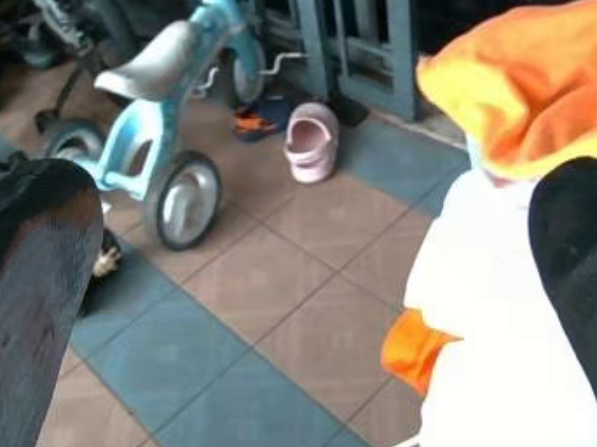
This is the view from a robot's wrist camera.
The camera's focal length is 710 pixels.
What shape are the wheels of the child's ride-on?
Round
What's the camera depth reading for point x=323, y=144? Measure in cm.
125cm.
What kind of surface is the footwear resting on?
A tiled floor
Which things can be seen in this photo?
There is a small child's bike, a pink clog, some other footwear, orange and white fabric, a metal gate and dark gripper jaws.
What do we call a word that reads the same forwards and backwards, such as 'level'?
It is called a palindrome.
Point x=109, y=391 or the white garment at x=531, y=405: which one is farther away from the camera?
Point x=109, y=391.
